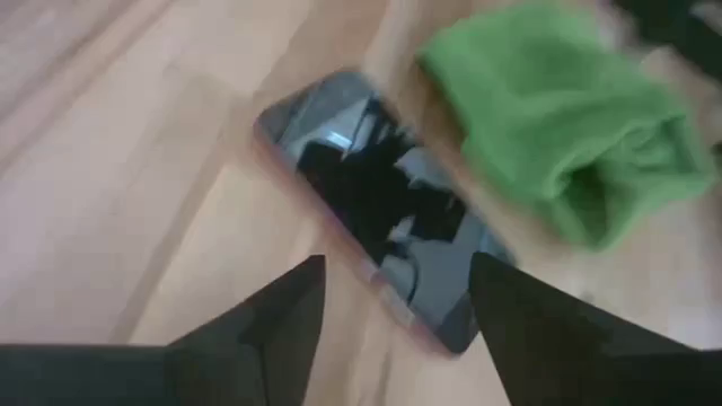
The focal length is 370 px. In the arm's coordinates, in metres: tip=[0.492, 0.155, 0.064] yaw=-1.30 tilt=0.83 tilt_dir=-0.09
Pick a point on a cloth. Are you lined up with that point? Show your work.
Cloth: at (582, 144)
Where the gripper would land if it went straight down: (332, 299)
Offset right in the picture ~ 0.124 m
Offset up in the picture ~ 0.084 m
Picture right, in the arm's axes = (cos(yaw), sin(yaw)) = (cos(-1.30), sin(-1.30)) = (0.267, -0.964)
Picture up, in the arm's axes = (-sin(yaw), cos(yaw)) = (0.964, 0.267)
Move = offset right * picture right + offset up * picture up = 0.124 * (0.267, -0.964) + 0.084 * (0.964, 0.267) = (0.114, -0.097) m
New position = tip + move = (0.492, 0.155) + (0.114, -0.097) = (0.606, 0.058) m
Length of the move = sqrt(0.114**2 + (-0.097)**2) = 0.150 m
Lined up (within 0.02 m)? 0.150 >= 0.02, so no
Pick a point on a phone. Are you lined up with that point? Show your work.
Phone: at (377, 178)
Where the gripper would land if it went straight down: (332, 299)
Offset right in the picture ~ 0.021 m
Offset up in the picture ~ 0.064 m
Picture right, in the arm's axes = (cos(yaw), sin(yaw)) = (cos(-1.30), sin(-1.30)) = (0.267, -0.964)
Picture up, in the arm's axes = (-sin(yaw), cos(yaw)) = (0.964, 0.267)
Move = offset right * picture right + offset up * picture up = 0.021 * (0.267, -0.964) + 0.064 * (0.964, 0.267) = (0.067, -0.003) m
New position = tip + move = (0.492, 0.155) + (0.067, -0.003) = (0.559, 0.152) m
Length of the move = sqrt(0.067**2 + (-0.003)**2) = 0.067 m
Lined up (within 0.02 m)? 0.067 >= 0.02, so no
